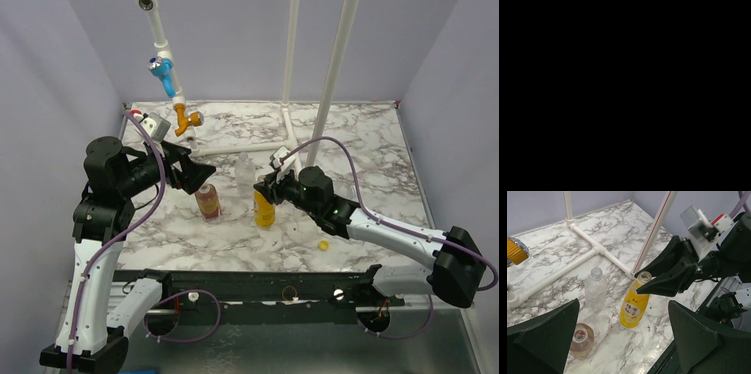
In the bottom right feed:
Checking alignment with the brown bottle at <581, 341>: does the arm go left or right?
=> left
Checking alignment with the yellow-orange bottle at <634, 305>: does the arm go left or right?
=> right
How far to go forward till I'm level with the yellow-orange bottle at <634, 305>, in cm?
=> around 11.0 cm
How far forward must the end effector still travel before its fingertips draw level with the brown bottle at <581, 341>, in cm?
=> around 2.6 cm
